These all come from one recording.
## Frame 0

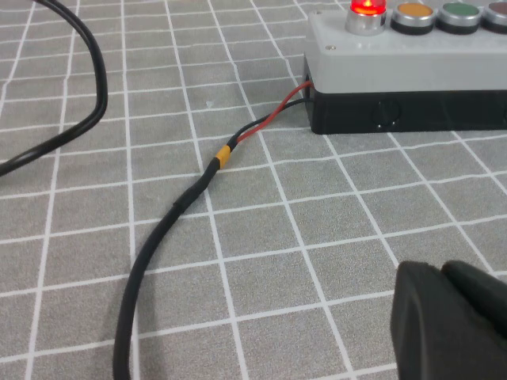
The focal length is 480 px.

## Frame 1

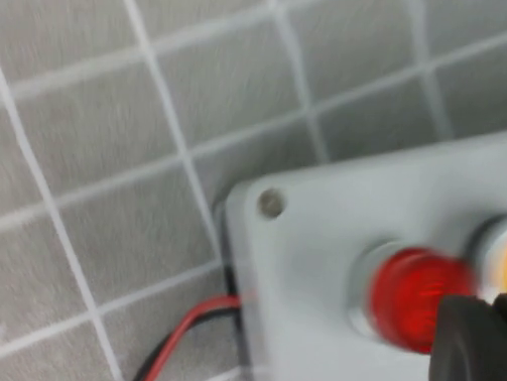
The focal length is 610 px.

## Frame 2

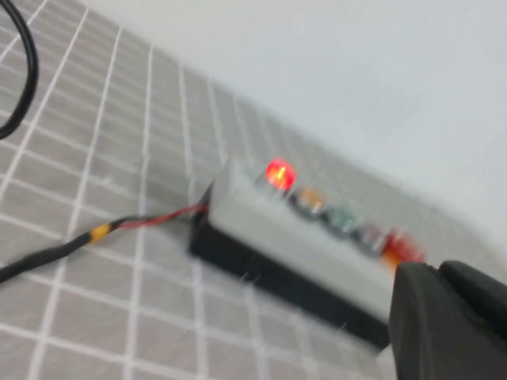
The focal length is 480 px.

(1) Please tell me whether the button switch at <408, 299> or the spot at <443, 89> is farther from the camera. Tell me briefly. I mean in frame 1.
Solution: The spot at <443, 89> is farther.
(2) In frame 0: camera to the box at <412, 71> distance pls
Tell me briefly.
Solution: Close to 0.34 m.
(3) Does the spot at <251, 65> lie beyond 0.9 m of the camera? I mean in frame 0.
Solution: No
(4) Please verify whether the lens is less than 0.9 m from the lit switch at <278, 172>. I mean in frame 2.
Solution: Yes
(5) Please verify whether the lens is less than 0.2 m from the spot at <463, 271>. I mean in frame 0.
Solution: Yes
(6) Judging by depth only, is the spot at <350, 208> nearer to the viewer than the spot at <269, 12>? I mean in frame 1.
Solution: Yes
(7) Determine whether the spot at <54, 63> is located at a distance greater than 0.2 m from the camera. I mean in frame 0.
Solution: Yes
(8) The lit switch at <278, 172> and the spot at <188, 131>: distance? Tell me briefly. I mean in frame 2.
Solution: The distance is about 0.20 m.
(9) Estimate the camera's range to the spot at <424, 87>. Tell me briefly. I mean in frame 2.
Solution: About 0.81 m from the camera.
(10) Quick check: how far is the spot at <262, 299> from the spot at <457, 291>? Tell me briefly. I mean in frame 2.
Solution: Estimated: 0.29 m.
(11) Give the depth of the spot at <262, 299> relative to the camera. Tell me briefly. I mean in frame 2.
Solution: 0.38 m or so.
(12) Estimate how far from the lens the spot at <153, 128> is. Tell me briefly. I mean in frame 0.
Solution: The depth is 0.37 m.
